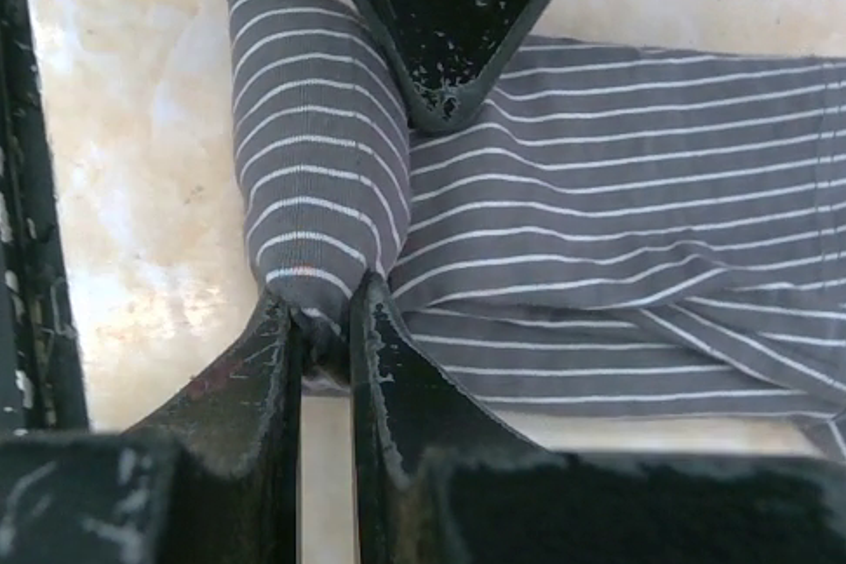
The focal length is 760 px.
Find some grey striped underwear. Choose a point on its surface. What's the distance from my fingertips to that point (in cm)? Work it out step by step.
Where the fingertips would meet: at (335, 292), depth ≈ 14.9 cm
Grey striped underwear: at (660, 248), depth ≈ 18.9 cm
Ahead = object depth - fingertip depth = 18.9 - 14.9 = 4.0 cm
Right of the fingertips ≈ 8.1 cm
Down from the fingertips ≈ -0.5 cm
Distance = √(ahead² + right² + down²) = √(4.0² + 8.1² + (-0.5)²) = 9.0 cm
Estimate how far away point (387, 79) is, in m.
0.161
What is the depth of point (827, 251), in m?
0.196
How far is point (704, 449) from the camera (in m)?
0.195
